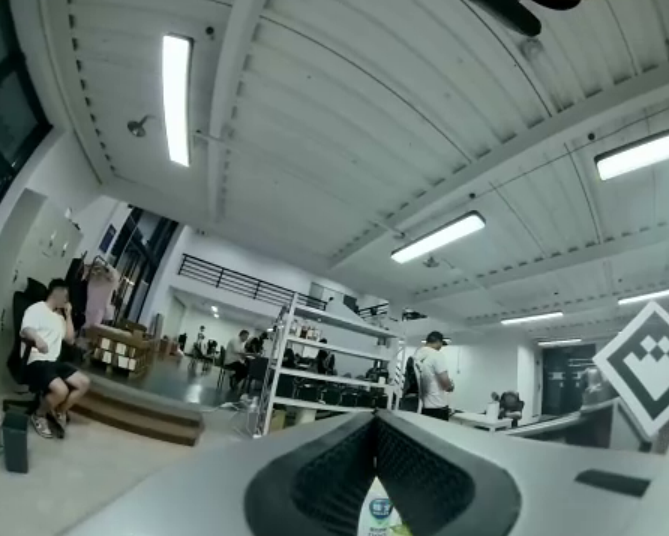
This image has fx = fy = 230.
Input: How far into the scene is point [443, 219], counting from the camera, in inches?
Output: approximately 92.1 inches
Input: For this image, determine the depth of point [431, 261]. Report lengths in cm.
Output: approximately 252.2 centimetres
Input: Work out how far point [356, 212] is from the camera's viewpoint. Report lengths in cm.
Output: approximately 264.9 centimetres
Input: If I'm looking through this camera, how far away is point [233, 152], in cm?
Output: approximately 216.1 centimetres
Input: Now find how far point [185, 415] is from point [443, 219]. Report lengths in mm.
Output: approximately 3768 millimetres
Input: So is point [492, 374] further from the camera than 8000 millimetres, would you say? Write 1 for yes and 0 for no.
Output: 0
